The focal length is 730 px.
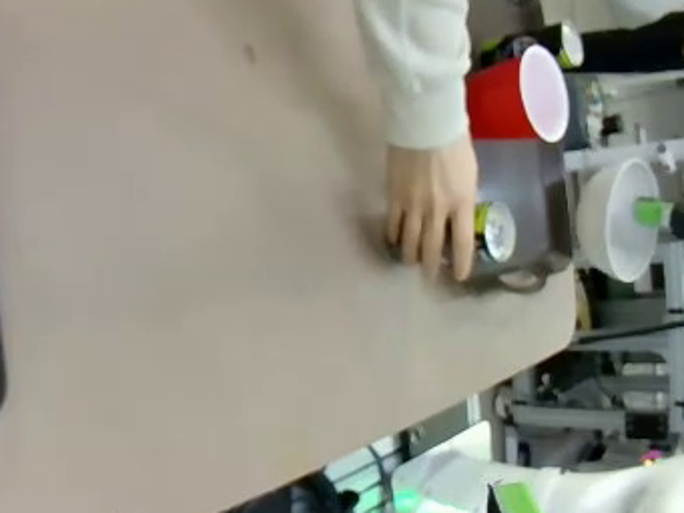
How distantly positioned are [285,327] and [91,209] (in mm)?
241

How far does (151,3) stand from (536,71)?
412mm

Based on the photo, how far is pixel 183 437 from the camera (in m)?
0.560

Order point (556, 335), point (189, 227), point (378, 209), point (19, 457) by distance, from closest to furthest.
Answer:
point (19, 457)
point (189, 227)
point (378, 209)
point (556, 335)

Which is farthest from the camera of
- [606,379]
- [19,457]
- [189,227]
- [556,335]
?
[606,379]

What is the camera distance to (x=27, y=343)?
44.2 cm

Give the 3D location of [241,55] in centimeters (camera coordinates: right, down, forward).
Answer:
(-8.6, -17.7, 61.7)

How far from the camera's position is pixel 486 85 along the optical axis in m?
0.776

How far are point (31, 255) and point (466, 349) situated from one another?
2.146 feet

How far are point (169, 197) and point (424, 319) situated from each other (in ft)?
1.427

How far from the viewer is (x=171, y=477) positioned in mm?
548

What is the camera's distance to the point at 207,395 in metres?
0.583

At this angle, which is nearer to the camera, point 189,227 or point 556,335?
point 189,227

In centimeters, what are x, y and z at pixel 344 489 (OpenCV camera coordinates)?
(0.7, 31.8, 95.9)

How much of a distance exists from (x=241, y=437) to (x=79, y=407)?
17.6 cm

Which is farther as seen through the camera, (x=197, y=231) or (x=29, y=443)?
(x=197, y=231)

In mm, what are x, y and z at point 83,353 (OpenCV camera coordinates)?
(-179, 68, 481)

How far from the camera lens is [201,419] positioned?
0.577 m

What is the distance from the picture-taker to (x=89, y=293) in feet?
1.591

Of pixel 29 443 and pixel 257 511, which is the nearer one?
pixel 29 443

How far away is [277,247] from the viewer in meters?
0.658

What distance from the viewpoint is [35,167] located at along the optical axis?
447mm

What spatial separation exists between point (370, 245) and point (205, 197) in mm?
248
